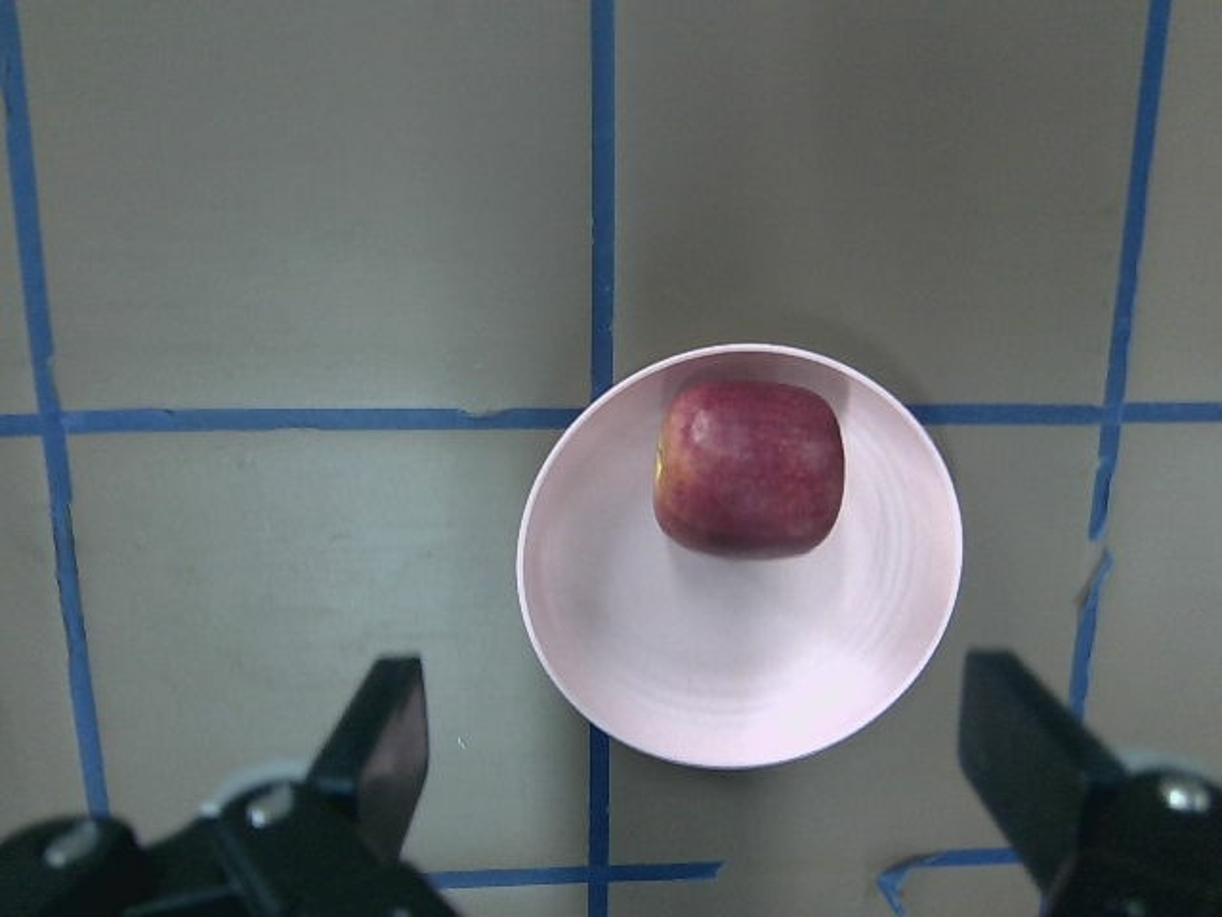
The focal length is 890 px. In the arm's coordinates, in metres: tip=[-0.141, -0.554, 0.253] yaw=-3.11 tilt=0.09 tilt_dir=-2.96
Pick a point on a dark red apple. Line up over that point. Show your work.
Dark red apple: pixel (749, 482)
Going straight down, the gripper lands at: (619, 439)
Error right in the image ≈ 0.045 m
Error up in the image ≈ -0.005 m
Image right, in the arm's axes = (cos(yaw), sin(yaw)) = (cos(-3.11), sin(-3.11)) = (-1.000, -0.032)
Image up, in the arm's axes = (-sin(yaw), cos(yaw)) = (0.032, -1.000)
Move = error right * image right + error up * image up = 0.045 * (-1.000, -0.032) + (-0.005) * (0.032, -1.000) = (-0.045, 0.004) m
Target = tip + move = (-0.141, -0.554) + (-0.045, 0.004) = (-0.186, -0.550) m
Length of the move = sqrt((-0.045)^2 + 0.004^2) = 0.045 m
Lined up before moving (within 0.02 m)? 0.045 >= 0.02, so no
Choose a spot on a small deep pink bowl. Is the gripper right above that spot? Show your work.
Small deep pink bowl: pixel (707, 660)
Going straight down, the gripper lands at: (619, 439)
Error right in the image ≈ 0.041 m
Error up in the image ≈ -0.111 m
Image right, in the arm's axes = (cos(yaw), sin(yaw)) = (cos(-3.11), sin(-3.11)) = (-1.000, -0.032)
Image up, in the arm's axes = (-sin(yaw), cos(yaw)) = (0.032, -1.000)
Move = error right * image right + error up * image up = 0.041 * (-1.000, -0.032) + (-0.111) * (0.032, -1.000) = (-0.045, 0.110) m
Target = tip + move = (-0.141, -0.554) + (-0.045, 0.110) = (-0.186, -0.444) m
Length of the move = sqrt((-0.045)^2 + 0.110^2) = 0.119 m
Lined up (within 0.02 m)? 0.119 >= 0.02, so no
